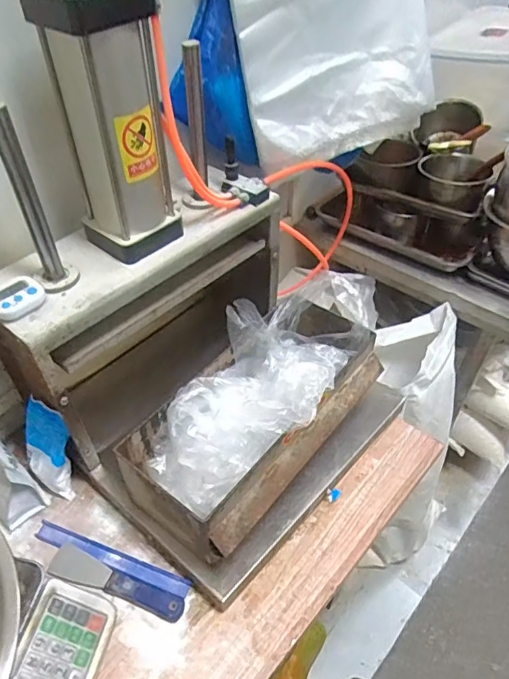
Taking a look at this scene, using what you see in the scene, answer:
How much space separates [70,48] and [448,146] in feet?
2.989

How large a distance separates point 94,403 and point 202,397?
25.6cm

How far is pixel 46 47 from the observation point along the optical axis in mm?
606

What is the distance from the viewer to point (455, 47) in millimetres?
1402

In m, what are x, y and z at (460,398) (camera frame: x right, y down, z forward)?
(0.556, 0.163, 1.383)

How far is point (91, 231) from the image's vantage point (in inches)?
30.38

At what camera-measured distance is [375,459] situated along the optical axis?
0.888 m

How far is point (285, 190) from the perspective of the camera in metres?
1.266

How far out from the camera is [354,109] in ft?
3.325

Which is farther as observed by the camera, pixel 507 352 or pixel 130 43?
pixel 507 352

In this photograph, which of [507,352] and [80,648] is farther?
[507,352]

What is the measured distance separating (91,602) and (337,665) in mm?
946

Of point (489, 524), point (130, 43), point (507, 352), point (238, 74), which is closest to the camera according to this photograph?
point (130, 43)

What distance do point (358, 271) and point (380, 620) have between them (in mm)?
980

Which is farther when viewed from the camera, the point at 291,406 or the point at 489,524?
the point at 489,524

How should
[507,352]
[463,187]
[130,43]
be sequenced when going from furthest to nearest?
[507,352] → [463,187] → [130,43]

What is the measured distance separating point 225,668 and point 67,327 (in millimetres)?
498

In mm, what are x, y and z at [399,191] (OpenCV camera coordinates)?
(337, -343, 1220)

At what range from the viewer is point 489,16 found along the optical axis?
5.234 ft

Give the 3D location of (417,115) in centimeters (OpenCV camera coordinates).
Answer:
(32.5, -44.4, 105.4)

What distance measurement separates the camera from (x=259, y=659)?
65.4cm

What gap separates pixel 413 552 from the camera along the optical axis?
1.513 meters

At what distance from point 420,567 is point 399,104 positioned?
4.161 feet
